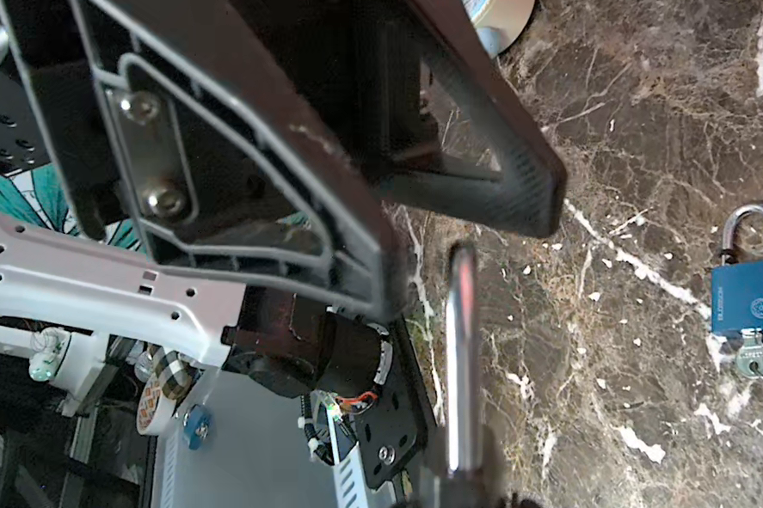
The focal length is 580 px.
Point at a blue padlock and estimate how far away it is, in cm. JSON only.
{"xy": [747, 284], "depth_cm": 30.5}
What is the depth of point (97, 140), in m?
0.128
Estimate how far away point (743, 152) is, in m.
0.352
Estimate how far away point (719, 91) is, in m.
0.380
